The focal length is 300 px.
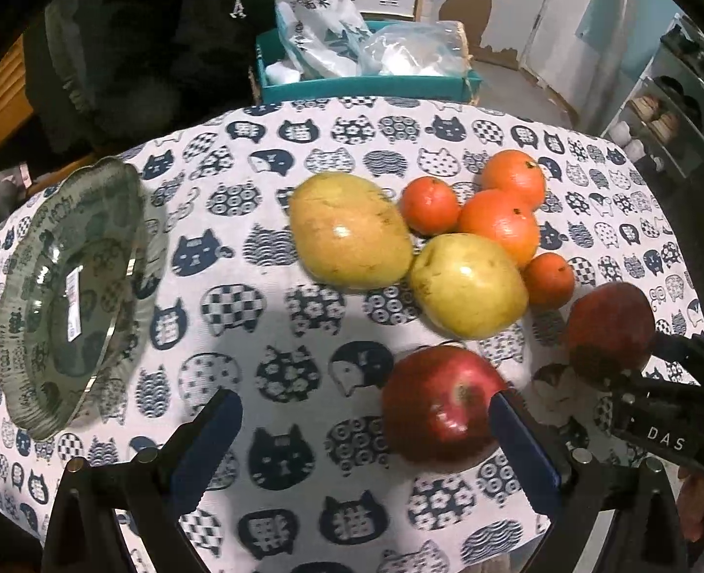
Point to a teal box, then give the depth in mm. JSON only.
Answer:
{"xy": [366, 84], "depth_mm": 359}

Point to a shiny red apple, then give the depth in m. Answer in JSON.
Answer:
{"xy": [442, 405], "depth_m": 0.118}

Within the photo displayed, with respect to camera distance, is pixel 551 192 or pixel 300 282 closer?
pixel 300 282

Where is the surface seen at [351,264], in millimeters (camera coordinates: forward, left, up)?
(159, 0, 11)

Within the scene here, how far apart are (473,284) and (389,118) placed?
20.4 cm

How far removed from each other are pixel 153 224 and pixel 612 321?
0.348 meters

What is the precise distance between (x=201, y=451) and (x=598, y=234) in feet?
1.284

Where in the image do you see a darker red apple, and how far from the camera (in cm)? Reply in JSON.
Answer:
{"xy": [611, 332], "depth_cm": 12.8}

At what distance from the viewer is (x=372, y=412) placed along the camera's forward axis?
168 mm

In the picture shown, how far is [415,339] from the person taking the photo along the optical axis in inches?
7.63

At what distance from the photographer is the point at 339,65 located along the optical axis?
382 millimetres

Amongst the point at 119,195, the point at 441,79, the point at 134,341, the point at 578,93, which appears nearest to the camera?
the point at 134,341

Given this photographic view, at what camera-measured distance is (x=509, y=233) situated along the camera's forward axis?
0.602 feet

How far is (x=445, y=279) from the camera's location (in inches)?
6.06

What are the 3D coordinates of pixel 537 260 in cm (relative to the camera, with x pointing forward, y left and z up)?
(19.7, -14.0, 2.2)

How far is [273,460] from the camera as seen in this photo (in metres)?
0.136

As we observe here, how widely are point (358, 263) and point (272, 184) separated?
4.60 inches

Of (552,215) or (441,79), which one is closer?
(552,215)

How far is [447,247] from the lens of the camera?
158 mm

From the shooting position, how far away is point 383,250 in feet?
0.523
